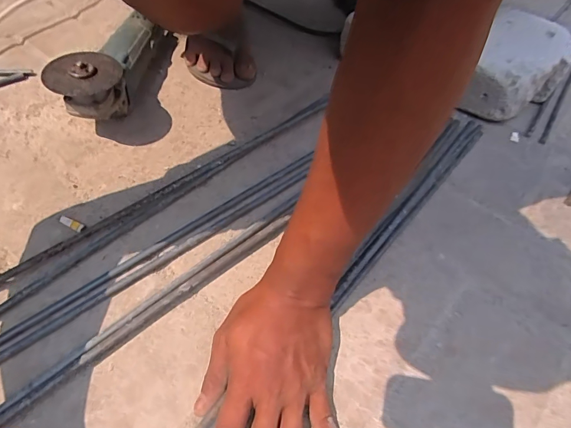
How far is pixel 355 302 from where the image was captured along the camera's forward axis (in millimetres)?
392

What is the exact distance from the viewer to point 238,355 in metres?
0.307

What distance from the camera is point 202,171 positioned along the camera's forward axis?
0.458 metres

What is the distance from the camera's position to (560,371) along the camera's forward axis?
0.378 metres

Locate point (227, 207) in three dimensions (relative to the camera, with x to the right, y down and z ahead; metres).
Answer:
(-0.067, -0.008, 0.441)

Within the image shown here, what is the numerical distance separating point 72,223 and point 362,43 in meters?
0.338

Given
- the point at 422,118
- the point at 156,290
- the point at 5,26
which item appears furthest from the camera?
the point at 5,26

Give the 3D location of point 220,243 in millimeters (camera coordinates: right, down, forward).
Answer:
(-71, 32, 416)

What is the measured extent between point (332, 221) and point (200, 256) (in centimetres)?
17.8

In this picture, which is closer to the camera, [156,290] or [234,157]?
[156,290]

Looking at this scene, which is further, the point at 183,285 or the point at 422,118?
the point at 183,285

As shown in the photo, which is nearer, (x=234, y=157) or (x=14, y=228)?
(x=14, y=228)

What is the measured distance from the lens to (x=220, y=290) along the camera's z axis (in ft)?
1.260

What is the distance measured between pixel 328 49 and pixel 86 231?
0.486m

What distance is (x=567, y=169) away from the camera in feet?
1.822

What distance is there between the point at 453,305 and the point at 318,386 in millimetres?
172

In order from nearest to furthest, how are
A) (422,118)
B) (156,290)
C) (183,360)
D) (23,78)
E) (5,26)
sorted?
1. (422,118)
2. (183,360)
3. (156,290)
4. (23,78)
5. (5,26)

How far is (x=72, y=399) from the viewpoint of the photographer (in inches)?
12.13

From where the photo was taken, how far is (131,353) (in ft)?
1.105

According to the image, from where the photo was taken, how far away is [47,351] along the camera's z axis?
0.327 m

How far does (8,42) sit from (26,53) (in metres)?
0.056

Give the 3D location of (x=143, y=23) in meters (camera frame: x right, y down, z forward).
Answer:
(-0.211, -0.281, 0.561)

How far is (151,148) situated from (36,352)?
0.268 metres
